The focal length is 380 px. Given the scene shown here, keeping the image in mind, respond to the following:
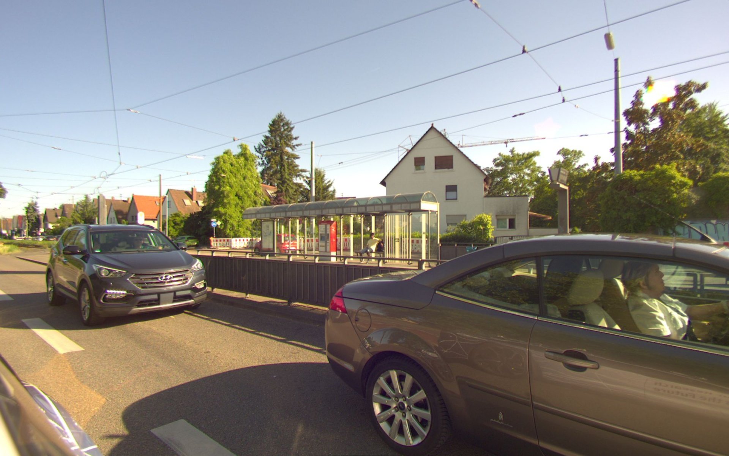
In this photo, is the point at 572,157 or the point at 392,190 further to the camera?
the point at 572,157

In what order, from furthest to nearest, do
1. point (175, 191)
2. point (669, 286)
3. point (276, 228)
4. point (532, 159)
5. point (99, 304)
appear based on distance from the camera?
point (175, 191)
point (532, 159)
point (276, 228)
point (99, 304)
point (669, 286)

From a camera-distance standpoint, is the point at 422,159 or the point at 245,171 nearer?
the point at 422,159

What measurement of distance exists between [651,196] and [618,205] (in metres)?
1.36

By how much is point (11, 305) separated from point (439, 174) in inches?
1279

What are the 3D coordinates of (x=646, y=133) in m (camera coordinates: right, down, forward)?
(17.51, -5.51, 23.04)

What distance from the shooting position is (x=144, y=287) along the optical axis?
628 centimetres

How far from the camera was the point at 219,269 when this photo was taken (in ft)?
28.1

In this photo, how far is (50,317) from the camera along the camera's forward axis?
6800mm

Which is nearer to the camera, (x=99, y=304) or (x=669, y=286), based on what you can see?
(x=669, y=286)

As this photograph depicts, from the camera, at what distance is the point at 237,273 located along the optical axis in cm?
816

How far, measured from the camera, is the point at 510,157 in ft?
180

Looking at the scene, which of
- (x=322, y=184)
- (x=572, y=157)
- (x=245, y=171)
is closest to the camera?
(x=572, y=157)

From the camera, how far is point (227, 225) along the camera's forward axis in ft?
148

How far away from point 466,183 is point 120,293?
32780mm

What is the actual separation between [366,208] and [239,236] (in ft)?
107

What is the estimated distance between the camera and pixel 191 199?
74.0m

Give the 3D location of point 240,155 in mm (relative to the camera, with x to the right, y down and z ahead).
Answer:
(-15528, -9065, 49494)

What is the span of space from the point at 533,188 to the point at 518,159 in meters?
7.14

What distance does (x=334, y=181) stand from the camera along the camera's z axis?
65223 millimetres

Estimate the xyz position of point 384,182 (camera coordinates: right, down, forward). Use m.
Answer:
(2.55, -4.20, 37.55)

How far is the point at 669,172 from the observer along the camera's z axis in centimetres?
1807

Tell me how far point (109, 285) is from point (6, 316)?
107 inches
